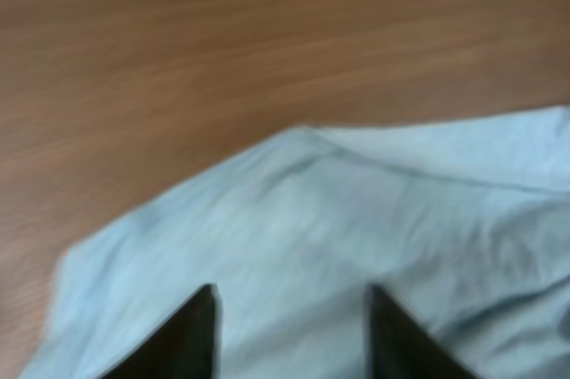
The cloth at x=488, y=213, left of the hand or right of it? Format: JSON
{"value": "right"}

Estimate how much forward motion is left before the fingertips draw even with the cloth at x=488, y=213. Report lengths in millimeters. Format: JSON
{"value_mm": 133}

